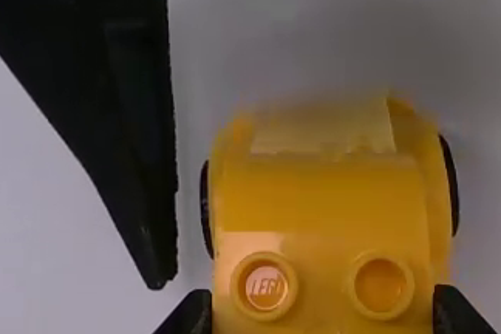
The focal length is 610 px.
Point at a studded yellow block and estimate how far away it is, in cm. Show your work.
Location: (331, 198)
Edge pixels: (214, 280), (437, 282)
Size in the image = sqrt((437 - 214)^2 + (282 - 280)^2) = 223 px
Real size ≈ 3.1 cm
Depth = focal length * real size / size in the image = 610 * 3.1 / 223 = 8.5 cm
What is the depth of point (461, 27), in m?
0.19
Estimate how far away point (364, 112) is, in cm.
11.2
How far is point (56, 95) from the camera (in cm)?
11.1
